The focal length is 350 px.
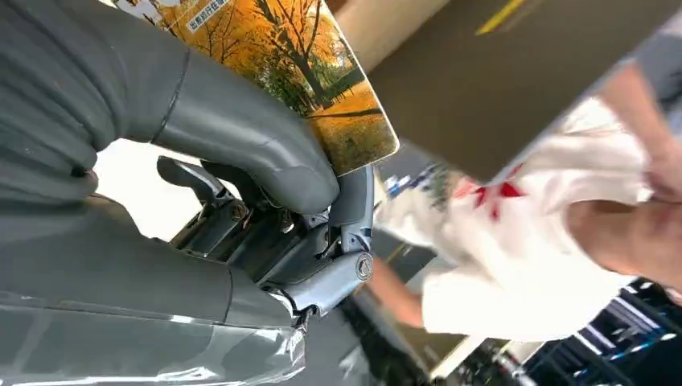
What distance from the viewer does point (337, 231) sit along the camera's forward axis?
0.131 metres

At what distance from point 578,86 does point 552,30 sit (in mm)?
84

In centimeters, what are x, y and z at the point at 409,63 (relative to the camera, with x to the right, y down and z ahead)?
(7.8, -15.2, 39.8)

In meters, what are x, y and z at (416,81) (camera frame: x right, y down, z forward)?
(0.079, -0.120, 0.366)

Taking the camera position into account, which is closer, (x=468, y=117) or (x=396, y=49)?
(x=468, y=117)

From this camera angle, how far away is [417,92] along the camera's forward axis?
1.161ft

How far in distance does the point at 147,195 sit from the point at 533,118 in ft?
1.207

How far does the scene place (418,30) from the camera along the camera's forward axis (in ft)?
1.416

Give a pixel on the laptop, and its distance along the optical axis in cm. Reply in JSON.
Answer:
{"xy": [515, 80], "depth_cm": 29.0}

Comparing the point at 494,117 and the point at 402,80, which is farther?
the point at 402,80

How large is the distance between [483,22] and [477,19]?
0.47 inches

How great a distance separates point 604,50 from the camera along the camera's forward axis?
0.849ft

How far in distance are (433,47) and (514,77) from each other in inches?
5.03

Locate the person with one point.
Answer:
[515,266]

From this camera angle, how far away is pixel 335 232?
13.1 centimetres

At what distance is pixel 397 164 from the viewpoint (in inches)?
23.87

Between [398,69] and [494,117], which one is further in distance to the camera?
[398,69]

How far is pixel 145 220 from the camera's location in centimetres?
38.3

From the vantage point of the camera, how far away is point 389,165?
0.598 metres
